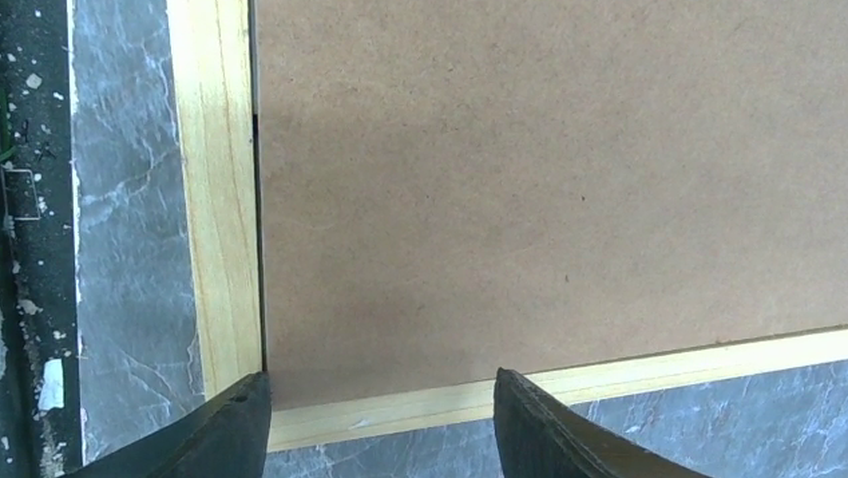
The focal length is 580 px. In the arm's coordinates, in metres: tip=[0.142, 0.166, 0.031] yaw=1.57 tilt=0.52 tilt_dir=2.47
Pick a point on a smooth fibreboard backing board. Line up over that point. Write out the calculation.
Smooth fibreboard backing board: pixel (590, 177)
Going straight down, the gripper lands at: (355, 339)
Error right in the image ≈ 0.072 m
Error up in the image ≈ 0.041 m
Image right, in the arm's axes = (cos(yaw), sin(yaw)) = (cos(1.57), sin(1.57)) = (0.001, 1.000)
Image up, in the arm's axes = (-sin(yaw), cos(yaw)) = (-1.000, 0.001)
Move = error right × image right + error up × image up = 0.072 × (0.001, 1.000) + 0.041 × (-1.000, 0.001) = (-0.041, 0.072) m
Target = tip + move = (0.142, 0.166) + (-0.041, 0.072) = (0.101, 0.238) m
Distance to move = √((-0.041)² + 0.072²) = 0.083 m
Lined up to begin with (within 0.02 m)? 0.083 ≥ 0.02, so no
